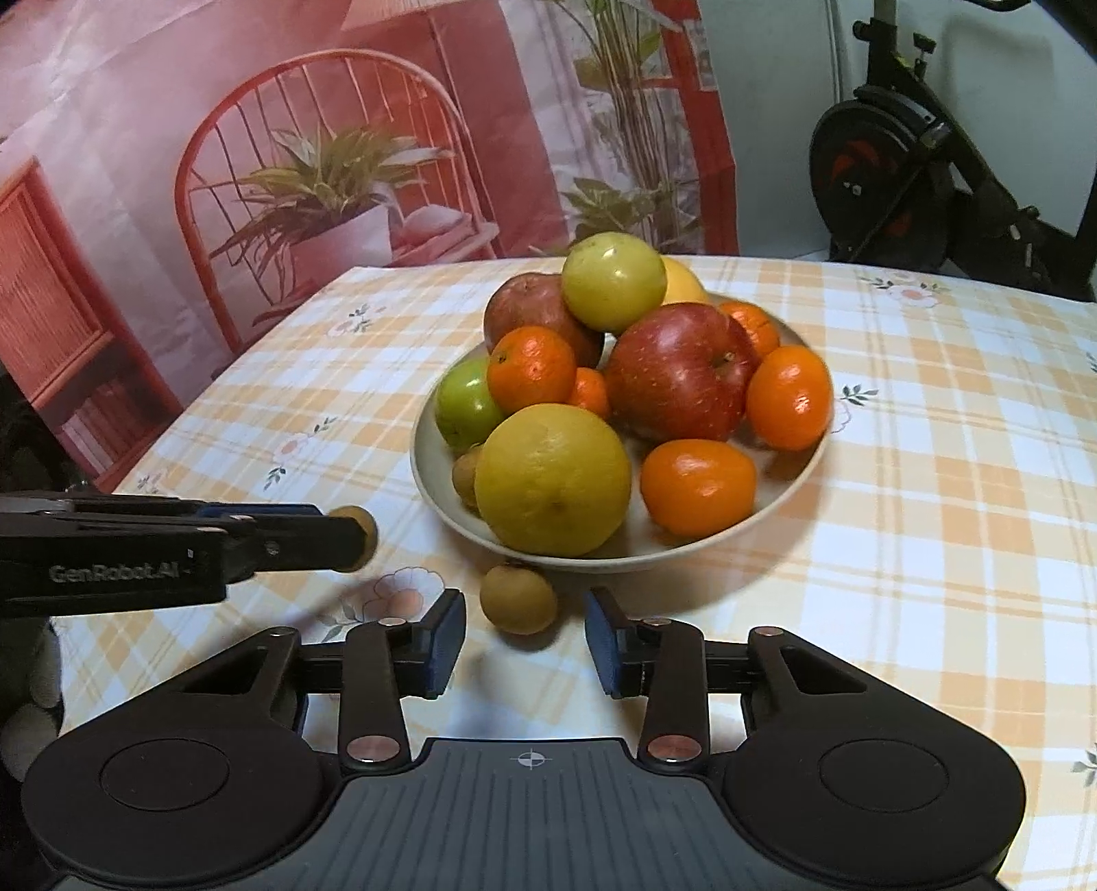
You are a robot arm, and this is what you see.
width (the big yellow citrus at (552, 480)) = 5.5 cm
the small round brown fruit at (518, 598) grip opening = 2.7 cm
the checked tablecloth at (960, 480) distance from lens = 16.1 cm
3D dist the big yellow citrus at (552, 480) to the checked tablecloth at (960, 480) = 18.0 cm
